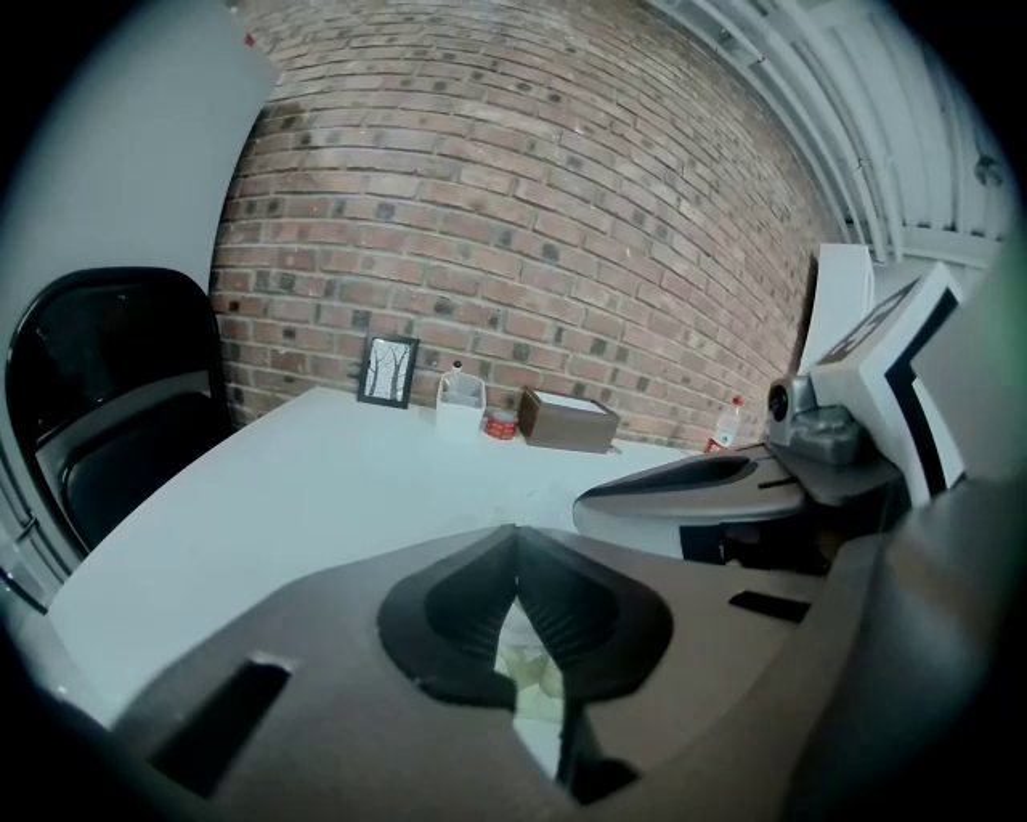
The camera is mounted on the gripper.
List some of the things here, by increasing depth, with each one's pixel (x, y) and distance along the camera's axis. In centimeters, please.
black picture frame: [377, 360], 46.7 cm
clear plastic bottle: [450, 382], 47.0 cm
brown tissue box: [546, 419], 47.7 cm
red can: [501, 424], 47.9 cm
clear plastic bottle: [727, 424], 57.4 cm

